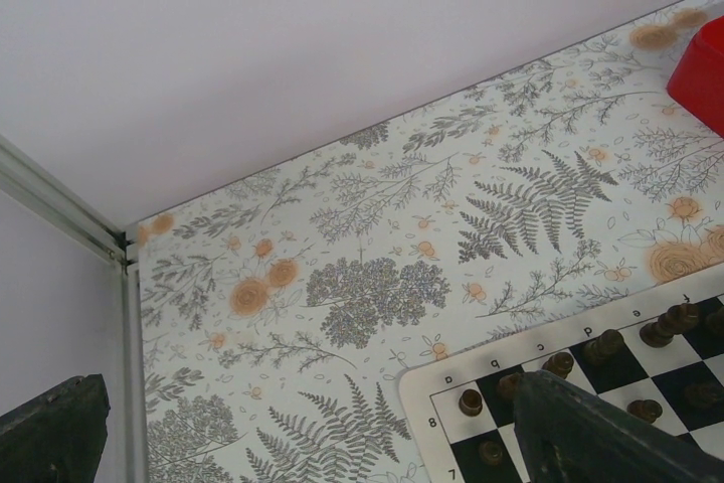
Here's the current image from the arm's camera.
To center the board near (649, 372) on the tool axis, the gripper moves 24.6 centimetres to the right and 14.5 centimetres down.
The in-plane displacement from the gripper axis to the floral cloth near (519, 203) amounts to 19.6 centimetres to the right and 6.7 centimetres down.
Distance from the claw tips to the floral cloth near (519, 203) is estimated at 37.2 centimetres.
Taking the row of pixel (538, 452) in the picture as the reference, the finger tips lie above it.
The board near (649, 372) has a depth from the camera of 30.8 centimetres.
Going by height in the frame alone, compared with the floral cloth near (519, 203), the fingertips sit lower.
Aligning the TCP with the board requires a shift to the right.
